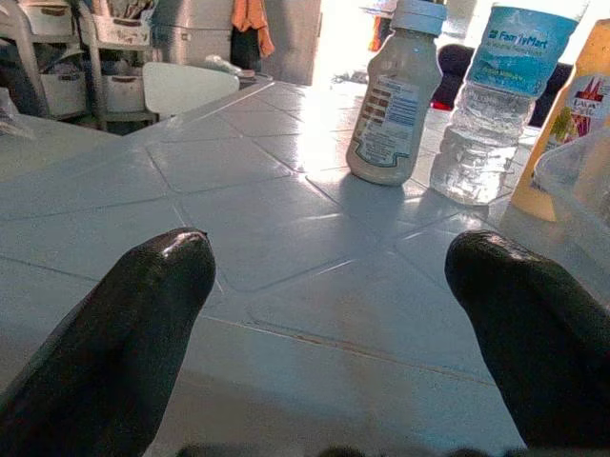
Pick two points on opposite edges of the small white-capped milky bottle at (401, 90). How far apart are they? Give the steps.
True span: about 5.1 cm
Opposite edges: (368, 81), (431, 100)
Span in pixels = sqrt((431 - 368)^2 + (100 - 81)^2) = 66 px
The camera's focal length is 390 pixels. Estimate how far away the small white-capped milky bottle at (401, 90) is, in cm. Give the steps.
Distance from the camera = focal length * true span / span in pixels = 390 * 5.1 / 66 = 30.1 cm
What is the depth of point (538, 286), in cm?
7.0
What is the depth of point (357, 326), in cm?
16.8
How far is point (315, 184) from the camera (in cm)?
30.6
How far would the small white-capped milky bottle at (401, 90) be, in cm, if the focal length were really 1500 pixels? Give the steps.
Distance from the camera = focal length * true span / span in pixels = 1500 * 5.1 / 66 = 115.9 cm
